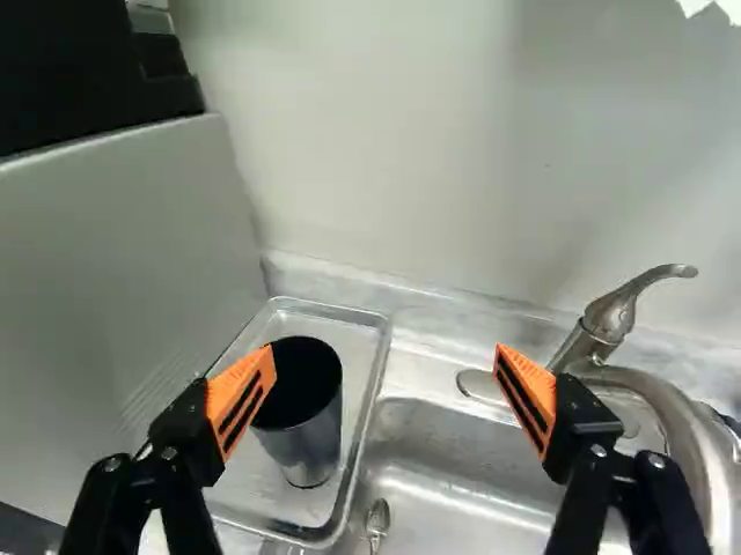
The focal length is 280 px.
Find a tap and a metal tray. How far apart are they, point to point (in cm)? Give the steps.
Tap: at (603, 328), depth ≈ 30.7 cm
Metal tray: at (354, 347), depth ≈ 47.2 cm
Gap in the image plane ≈ 29.7 cm
Depth gap = 47.2 - 30.7 = 16.5 cm
Total distance = sqrt(gap in the image plane^2 + depth gap^2) = sqrt(29.7^2 + 16.5^2) = 34.0 cm
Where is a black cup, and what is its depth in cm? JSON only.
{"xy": [310, 445], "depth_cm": 23.4}
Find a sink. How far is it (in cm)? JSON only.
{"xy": [457, 457], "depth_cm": 45.9}
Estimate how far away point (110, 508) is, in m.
0.086
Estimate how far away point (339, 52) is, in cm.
31.2
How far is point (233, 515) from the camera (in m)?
0.283
